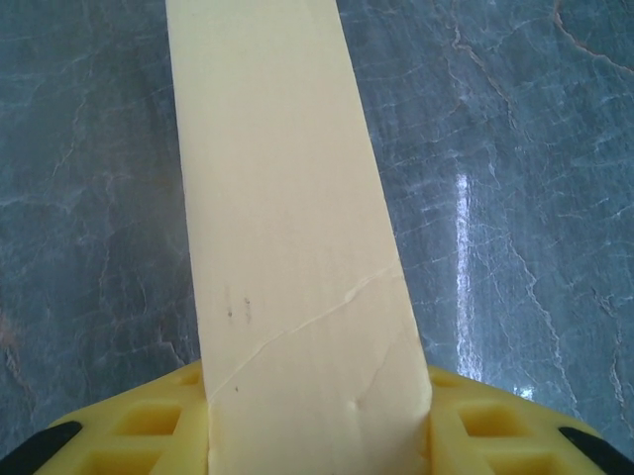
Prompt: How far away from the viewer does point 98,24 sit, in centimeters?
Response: 21.5 centimeters.

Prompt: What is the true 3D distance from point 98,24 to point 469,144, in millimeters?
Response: 215 millimeters.

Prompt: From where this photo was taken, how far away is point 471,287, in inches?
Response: 7.6 inches.

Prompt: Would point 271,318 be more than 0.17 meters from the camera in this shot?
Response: No.

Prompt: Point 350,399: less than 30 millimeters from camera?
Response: No.

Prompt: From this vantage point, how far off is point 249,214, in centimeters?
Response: 7.8 centimeters.

